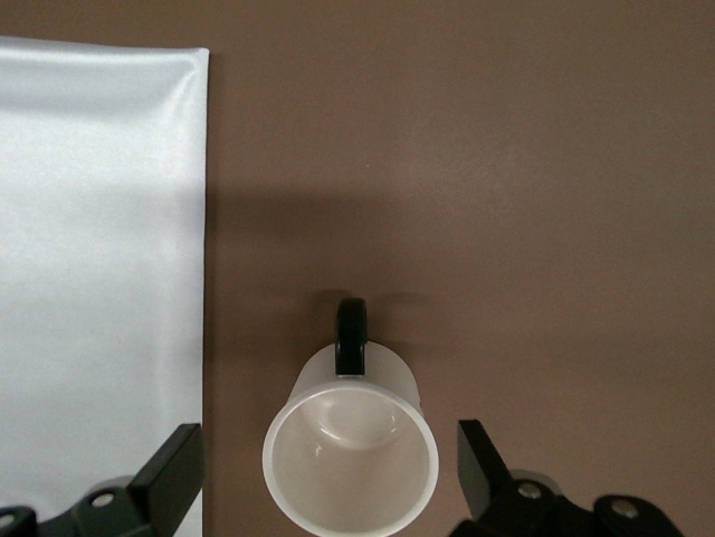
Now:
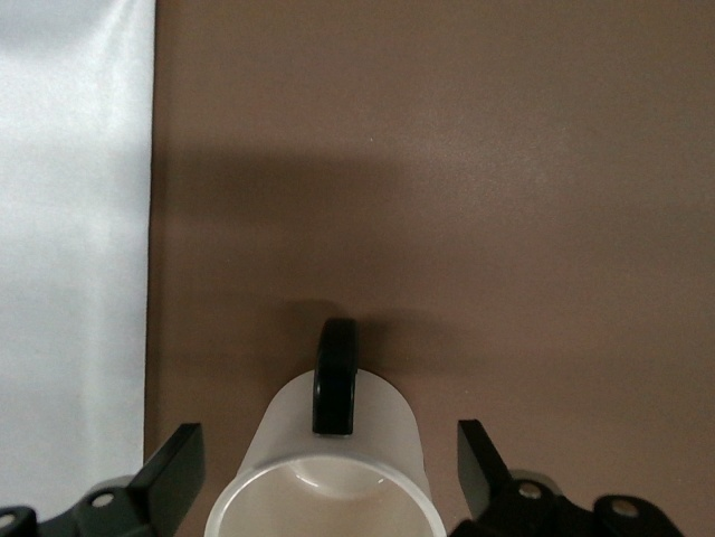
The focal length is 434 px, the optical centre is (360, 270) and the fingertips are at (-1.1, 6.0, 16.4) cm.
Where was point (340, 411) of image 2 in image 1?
[354, 360]
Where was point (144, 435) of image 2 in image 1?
[203, 404]
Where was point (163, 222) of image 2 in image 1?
[214, 237]
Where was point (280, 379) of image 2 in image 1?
[308, 352]
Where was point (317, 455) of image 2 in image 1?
[340, 387]
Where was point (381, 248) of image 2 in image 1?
[382, 248]
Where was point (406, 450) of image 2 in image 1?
[410, 394]
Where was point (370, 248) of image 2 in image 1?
[373, 249]
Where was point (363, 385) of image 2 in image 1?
[374, 352]
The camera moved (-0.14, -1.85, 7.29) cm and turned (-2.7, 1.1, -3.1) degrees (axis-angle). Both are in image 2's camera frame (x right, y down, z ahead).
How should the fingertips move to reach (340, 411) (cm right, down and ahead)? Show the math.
Same point in image 1: (354, 360)
Lens distortion: small
Corrected for the turn = (354, 360) rotated by (2.7, -1.1, 3.1) degrees = (341, 338)
Shift in y = 338 − 411 = -73 px
Pixels from centre = 338 − 270 = 68 px
Depth = (focal length × move down − pixels from centre × move ahead) / shift = (434 × (-1.85) − 68 × 7.29) / (-73) = (-802.9 − 495.72) / (-73) = -1298.62 / (-73) = 17.8 cm
Right of the camera = (x − centre x) × depth / focal length = (340 − 360) × 17.8 / 434 = -0.8 cm
Down from the camera = (y − centre y) × depth / focal length = (411 − 270) × 17.8 / 434 = 5.8 cm
From the fingertips = (right, down, depth) − fingertips = (-0.8, 5.8, 17.8) − (-1.1, 6.0, 16.4) = (0.3, -0.2, 1.4) cm
If I closed now, would that point be between the fingertips? maybe
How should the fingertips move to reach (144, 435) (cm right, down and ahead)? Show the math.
Same point in image 1: (203, 404)
Lens distortion: small
Corrected for the turn = (203, 404) rotated by (2.7, -1.1, 3.1) degrees = (189, 374)
Shift in y = 374 − 435 = -61 px
Pixels from centre = 374 − 270 = 104 px
Depth = (focal length × move down − pixels from centre × move ahead) / shift = (434 × (-1.85) − 104 × 7.29) / (-61) = (-802.9 − 758.16) / (-61) = -1561.06 / (-61) = 25.6 cm
Right of the camera ≈ -12.9 cm
Down from the camera ≈ 9.9 cm
From the fingertips = (right, down, depth) − fingertips = (-12.9, 9.9, 25.6) − (-1.1, 6.0, 16.4) = (-11.8, 3.9, 9.2) cm
If I closed now, would that point be between the fingertips? no
